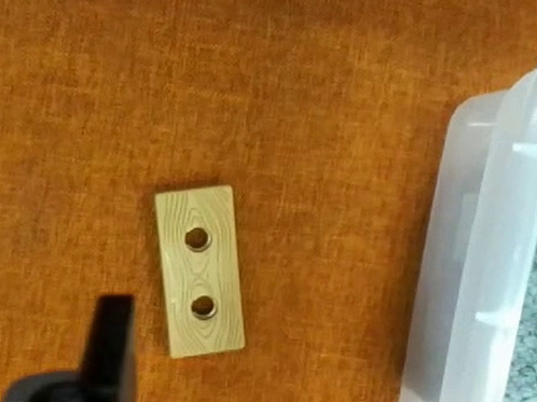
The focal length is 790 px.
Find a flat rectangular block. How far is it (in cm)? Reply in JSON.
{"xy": [200, 274], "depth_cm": 41.6}
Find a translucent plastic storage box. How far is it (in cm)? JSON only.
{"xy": [503, 279], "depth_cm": 29.9}
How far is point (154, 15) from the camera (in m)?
0.399
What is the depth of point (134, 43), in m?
0.399
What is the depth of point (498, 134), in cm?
30.6
